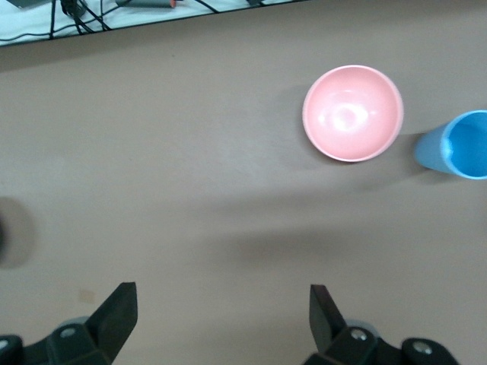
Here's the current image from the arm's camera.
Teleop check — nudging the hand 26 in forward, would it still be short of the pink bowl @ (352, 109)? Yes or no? No.
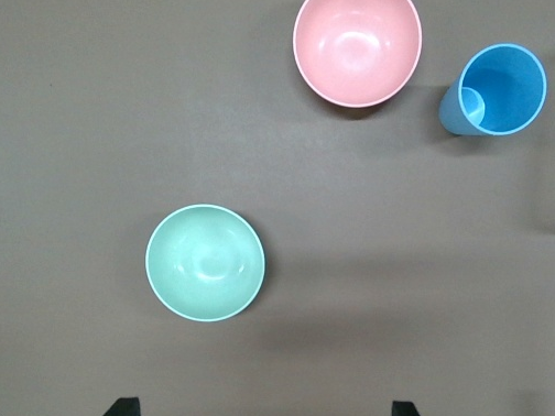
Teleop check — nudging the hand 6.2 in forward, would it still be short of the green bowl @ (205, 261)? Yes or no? Yes.
